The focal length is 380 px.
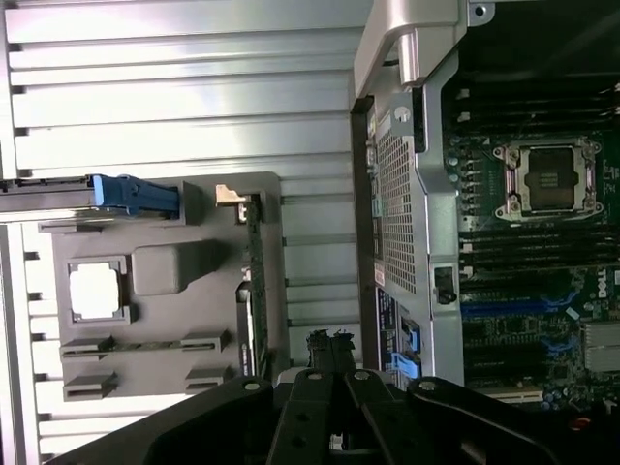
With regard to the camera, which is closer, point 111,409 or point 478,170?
point 478,170

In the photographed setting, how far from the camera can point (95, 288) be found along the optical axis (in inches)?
13.64

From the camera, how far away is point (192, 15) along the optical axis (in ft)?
1.187

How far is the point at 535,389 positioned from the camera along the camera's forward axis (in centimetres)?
34.8

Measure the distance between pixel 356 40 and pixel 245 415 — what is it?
359 mm

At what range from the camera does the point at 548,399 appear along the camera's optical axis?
353mm

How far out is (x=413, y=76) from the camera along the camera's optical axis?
207 millimetres

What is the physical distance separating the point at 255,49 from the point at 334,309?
0.261 metres

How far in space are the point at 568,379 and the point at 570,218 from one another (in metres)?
0.152

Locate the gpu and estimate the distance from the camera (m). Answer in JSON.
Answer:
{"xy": [254, 281], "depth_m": 0.294}

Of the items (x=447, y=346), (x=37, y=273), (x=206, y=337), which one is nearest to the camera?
(x=447, y=346)

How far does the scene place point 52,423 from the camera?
37.5 centimetres

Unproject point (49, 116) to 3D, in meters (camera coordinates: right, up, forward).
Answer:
(-0.251, 0.117, 0.365)

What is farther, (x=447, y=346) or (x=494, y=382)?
(x=494, y=382)

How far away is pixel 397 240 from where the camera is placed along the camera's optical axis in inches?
10.59

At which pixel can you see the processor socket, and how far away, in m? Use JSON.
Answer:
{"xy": [542, 178], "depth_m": 0.349}

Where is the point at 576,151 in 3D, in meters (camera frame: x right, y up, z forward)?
(0.246, 0.079, 0.346)

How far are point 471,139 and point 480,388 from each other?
23.2 centimetres

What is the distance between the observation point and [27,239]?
1.206 ft

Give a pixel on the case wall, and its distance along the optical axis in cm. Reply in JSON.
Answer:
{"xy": [392, 214], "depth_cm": 27.7}
